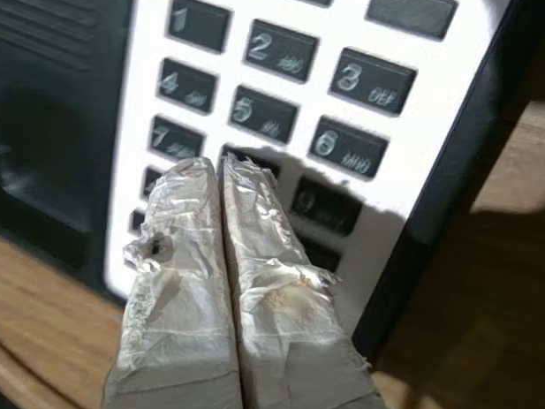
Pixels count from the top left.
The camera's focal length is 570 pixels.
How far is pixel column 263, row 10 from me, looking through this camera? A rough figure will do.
112 mm
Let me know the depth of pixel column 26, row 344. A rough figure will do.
240 mm
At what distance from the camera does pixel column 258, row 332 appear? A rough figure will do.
86 mm
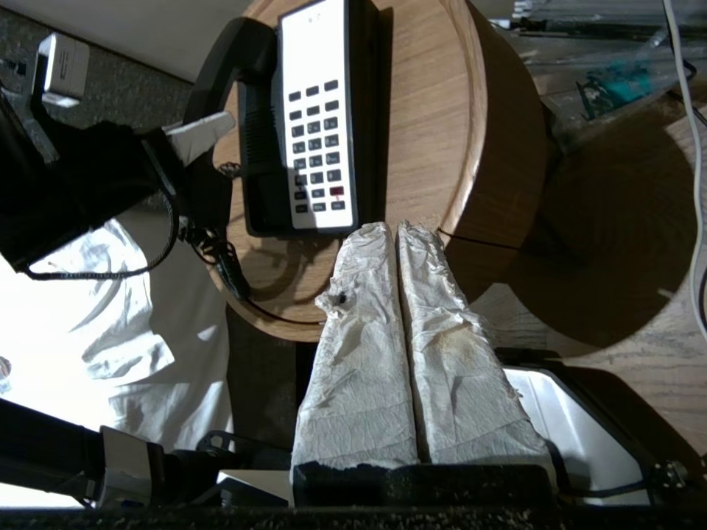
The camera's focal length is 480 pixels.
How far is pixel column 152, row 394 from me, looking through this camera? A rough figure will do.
861 mm
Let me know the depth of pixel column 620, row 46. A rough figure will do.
694 mm
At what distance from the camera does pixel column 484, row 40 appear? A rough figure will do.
357 mm
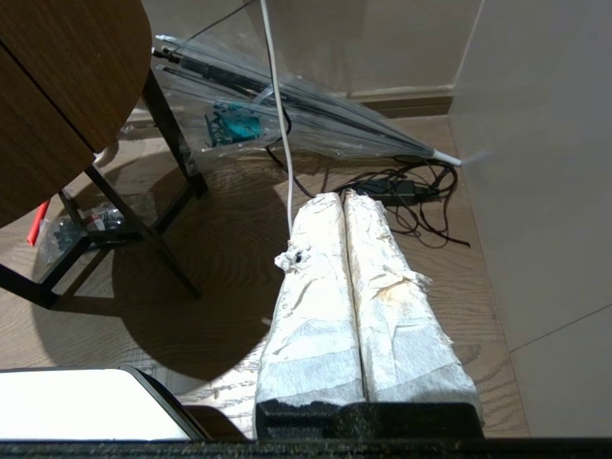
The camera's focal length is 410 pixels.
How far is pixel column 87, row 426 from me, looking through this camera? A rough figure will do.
422 mm
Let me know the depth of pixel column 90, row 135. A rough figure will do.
345 mm
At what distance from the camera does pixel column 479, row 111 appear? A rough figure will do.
715 mm
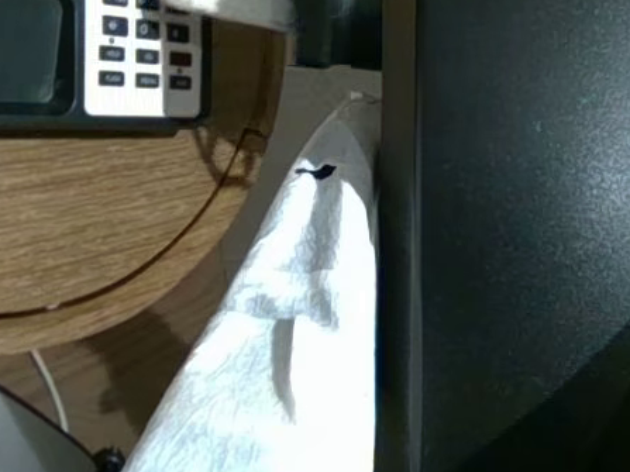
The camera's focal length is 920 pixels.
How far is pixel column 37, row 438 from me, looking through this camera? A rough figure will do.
886 mm
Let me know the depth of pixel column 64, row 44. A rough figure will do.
463 mm
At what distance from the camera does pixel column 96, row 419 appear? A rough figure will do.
1248 mm
